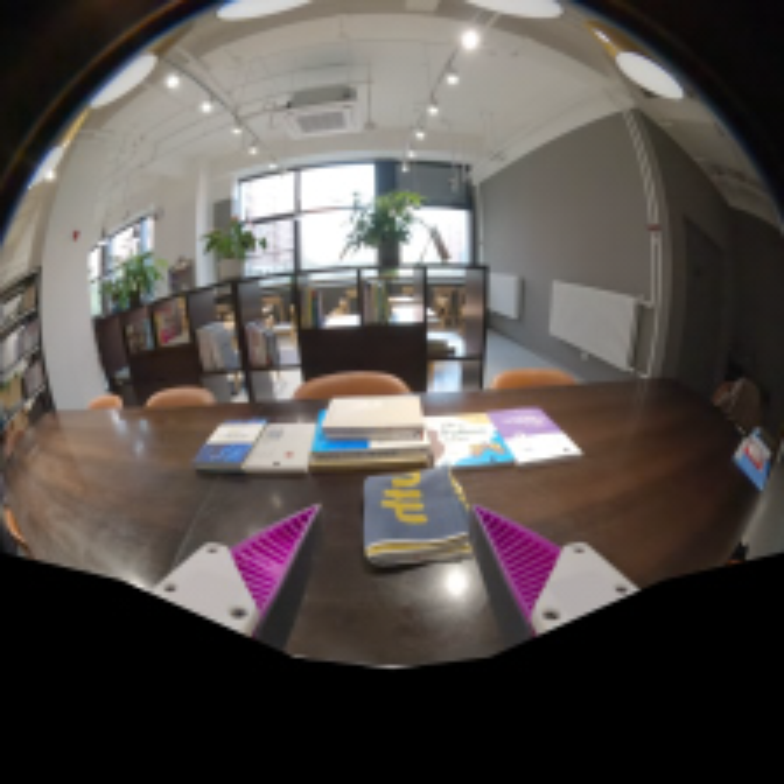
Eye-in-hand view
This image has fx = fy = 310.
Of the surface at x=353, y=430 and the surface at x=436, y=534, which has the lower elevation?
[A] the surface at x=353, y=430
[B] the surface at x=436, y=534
[B] the surface at x=436, y=534
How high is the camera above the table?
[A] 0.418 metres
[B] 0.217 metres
[A] 0.418 metres
